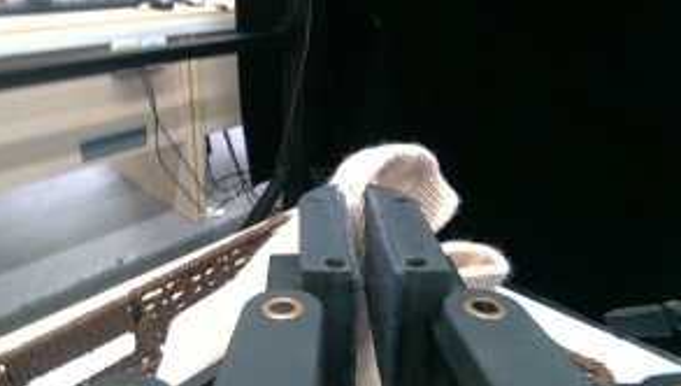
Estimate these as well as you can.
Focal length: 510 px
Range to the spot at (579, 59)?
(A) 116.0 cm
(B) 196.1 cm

(A) 116.0 cm

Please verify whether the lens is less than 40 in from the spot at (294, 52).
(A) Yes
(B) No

(B) No

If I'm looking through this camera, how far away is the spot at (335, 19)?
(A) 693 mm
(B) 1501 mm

(B) 1501 mm

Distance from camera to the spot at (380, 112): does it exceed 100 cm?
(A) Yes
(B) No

(A) Yes

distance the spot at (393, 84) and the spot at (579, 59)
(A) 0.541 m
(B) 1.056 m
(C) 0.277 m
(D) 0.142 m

(A) 0.541 m

